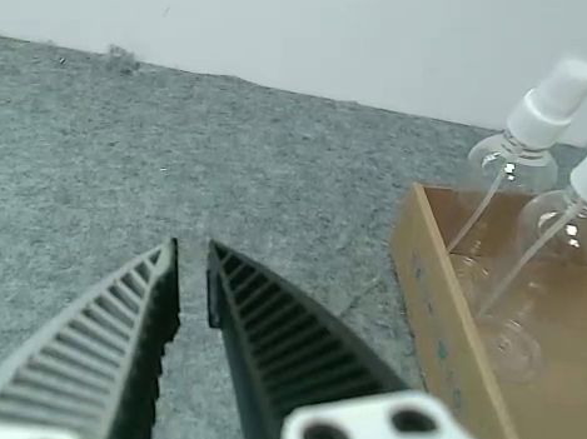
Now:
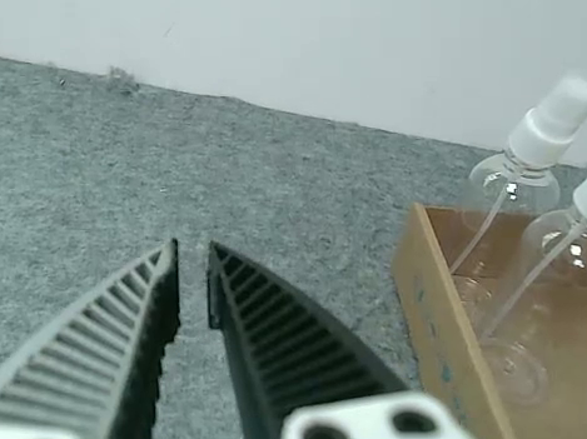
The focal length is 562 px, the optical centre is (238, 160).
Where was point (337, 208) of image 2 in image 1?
[336, 187]
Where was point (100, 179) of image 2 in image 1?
[101, 158]
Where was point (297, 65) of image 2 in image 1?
[297, 44]
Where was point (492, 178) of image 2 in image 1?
[490, 158]
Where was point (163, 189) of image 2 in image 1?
[163, 168]
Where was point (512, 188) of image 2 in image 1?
[510, 168]
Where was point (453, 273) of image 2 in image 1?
[451, 252]
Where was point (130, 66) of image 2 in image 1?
[130, 45]
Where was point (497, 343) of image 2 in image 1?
[492, 320]
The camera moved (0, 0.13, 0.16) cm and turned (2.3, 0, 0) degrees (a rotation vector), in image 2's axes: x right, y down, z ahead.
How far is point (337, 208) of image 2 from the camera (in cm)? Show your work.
Match in image 1: (336, 187)
Lens distortion: small
With the camera's turn undone = (336, 187) rotated by (-2.3, 0, 0) degrees = (336, 210)
Shift in y = 210 - 208 = 2 px, too small to triangulate
Depth by eye ~ 38.9 cm
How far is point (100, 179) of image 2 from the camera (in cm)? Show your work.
Match in image 1: (101, 158)
Lens distortion: small
With the camera's turn undone = (101, 158) rotated by (-2.3, 0, 0) degrees = (101, 181)
Shift in y = 181 - 179 = 2 px, too small to triangulate
Depth by eye ~ 39.0 cm
